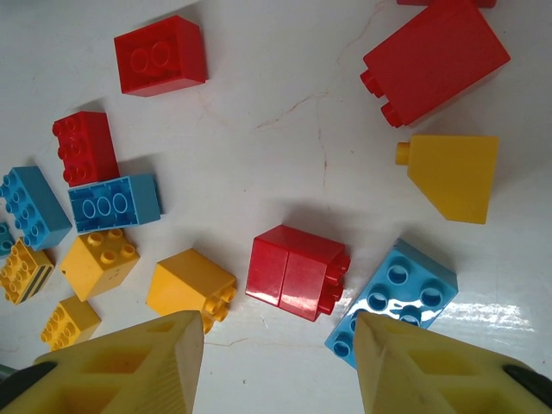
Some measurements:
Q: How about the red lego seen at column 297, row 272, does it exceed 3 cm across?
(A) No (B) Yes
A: B
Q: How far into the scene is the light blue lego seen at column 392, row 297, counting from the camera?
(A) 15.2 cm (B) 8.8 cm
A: A
